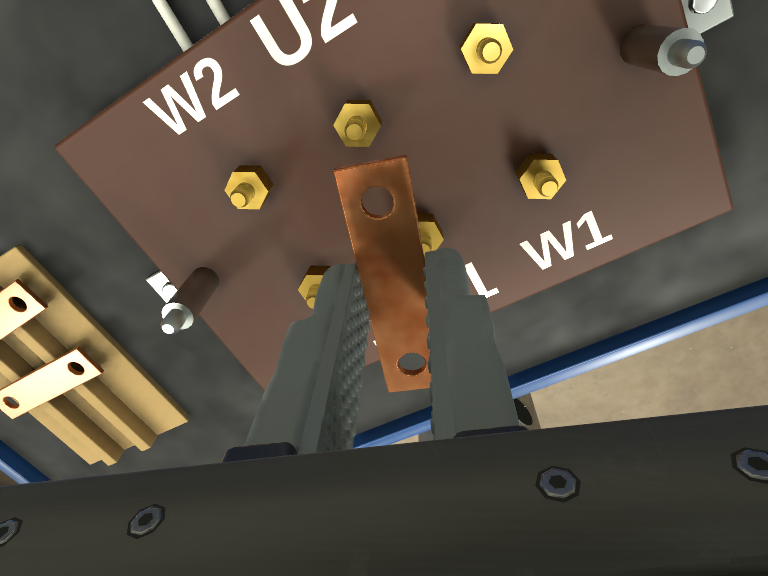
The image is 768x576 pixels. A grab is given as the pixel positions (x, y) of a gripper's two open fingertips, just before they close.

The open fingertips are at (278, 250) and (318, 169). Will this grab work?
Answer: No

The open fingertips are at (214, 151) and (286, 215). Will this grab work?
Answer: Yes

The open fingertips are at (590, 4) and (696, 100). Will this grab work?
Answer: Yes

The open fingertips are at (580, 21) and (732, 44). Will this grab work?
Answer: Yes

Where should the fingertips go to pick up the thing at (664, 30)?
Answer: [[633, 86], [668, 4]]

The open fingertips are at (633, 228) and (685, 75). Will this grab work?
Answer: No

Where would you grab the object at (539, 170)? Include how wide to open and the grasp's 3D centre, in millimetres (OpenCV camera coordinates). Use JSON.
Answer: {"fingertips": [[500, 205], [583, 144]], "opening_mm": 40, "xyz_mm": [66, -47, 210]}

